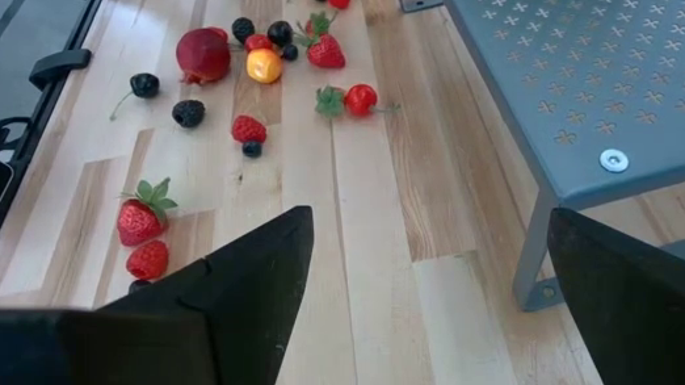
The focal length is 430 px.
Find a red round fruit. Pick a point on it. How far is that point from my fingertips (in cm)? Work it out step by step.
Where the fingertips would meet: at (434, 224), depth: about 10.9 cm
Red round fruit: at (204, 54), depth: about 38.3 cm
Ahead = object depth - fingertip depth = 38.3 - 10.9 = 27.4 cm
Right of the fingertips: about -18.0 cm
Down from the fingertips: about -10.6 cm
Distance = sqrt(ahead^2 + right^2 + down^2) = sqrt(27.4^2 + (-18.0)^2 + (-10.6)^2) = 34.5 cm
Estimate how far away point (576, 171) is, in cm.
15.3
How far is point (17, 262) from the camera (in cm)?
31.4
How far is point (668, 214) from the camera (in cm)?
27.8
